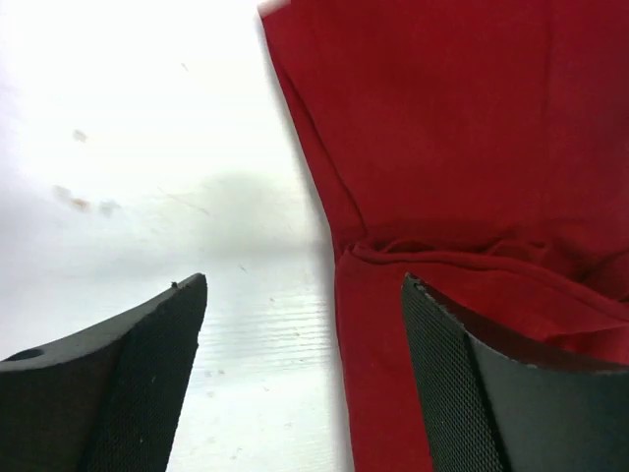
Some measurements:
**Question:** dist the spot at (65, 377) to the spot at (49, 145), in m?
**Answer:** 0.199 m.

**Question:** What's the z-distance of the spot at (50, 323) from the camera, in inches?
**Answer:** 8.7 in.

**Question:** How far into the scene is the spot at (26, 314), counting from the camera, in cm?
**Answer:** 21.8 cm.

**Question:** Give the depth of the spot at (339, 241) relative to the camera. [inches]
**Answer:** 9.3 in.

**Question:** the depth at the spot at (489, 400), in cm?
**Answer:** 7.8 cm.

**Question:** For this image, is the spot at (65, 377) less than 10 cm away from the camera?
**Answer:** Yes.

